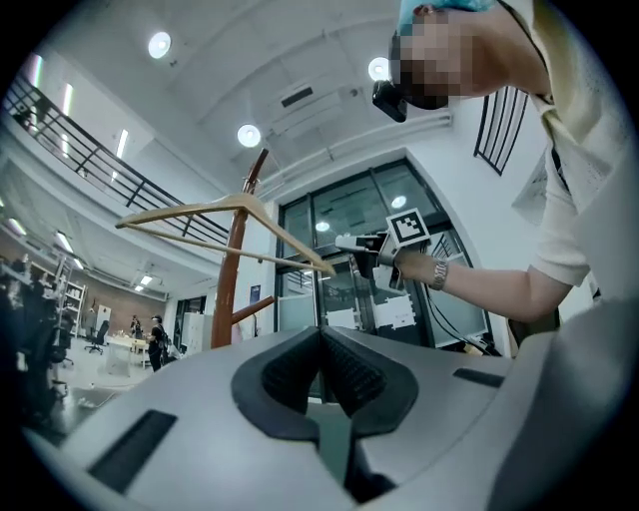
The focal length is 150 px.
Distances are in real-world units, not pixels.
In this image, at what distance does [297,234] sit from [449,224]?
130.45 inches

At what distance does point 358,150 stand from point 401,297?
352.4 cm

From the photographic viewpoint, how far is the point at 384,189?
10.280 feet

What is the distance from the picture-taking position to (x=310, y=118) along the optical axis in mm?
2881

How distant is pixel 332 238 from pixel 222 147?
162.58 inches

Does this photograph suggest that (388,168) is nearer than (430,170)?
No

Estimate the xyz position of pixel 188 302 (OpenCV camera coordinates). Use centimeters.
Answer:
(-541.9, 205.1, 488.7)

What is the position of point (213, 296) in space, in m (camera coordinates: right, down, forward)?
(-3.102, 1.274, 3.774)

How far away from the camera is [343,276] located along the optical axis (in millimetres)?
2716

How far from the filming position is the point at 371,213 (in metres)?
3.064

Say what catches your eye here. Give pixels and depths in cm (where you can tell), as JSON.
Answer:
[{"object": "stand", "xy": [230, 287], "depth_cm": 25.5}, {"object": "hanger", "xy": [241, 204]}]

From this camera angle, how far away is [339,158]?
3498mm

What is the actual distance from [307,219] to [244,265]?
1998mm

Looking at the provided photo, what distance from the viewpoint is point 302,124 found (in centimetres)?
300.3

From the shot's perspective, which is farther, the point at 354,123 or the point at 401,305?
the point at 354,123

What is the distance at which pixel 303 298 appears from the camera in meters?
2.930

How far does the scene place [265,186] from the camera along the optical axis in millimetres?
4015

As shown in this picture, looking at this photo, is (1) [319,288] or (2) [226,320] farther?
(1) [319,288]
